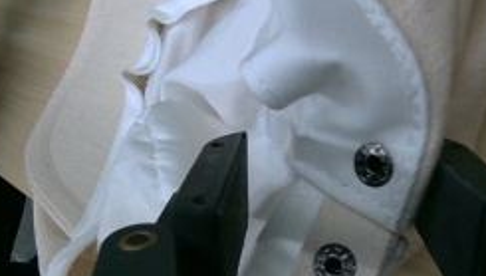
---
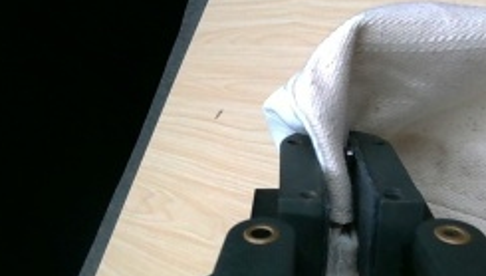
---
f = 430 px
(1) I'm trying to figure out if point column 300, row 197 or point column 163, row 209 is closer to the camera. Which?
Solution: point column 300, row 197
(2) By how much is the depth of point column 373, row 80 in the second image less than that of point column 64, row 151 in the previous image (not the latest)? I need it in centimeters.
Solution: 19.0 centimeters
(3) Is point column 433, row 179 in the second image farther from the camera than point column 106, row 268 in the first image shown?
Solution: yep
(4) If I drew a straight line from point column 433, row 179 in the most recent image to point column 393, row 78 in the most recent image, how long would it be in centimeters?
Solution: 5.5 centimeters
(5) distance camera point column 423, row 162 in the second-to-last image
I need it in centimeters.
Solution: 7.7 centimeters
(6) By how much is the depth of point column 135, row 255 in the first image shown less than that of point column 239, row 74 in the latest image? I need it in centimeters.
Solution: 49.9 centimeters
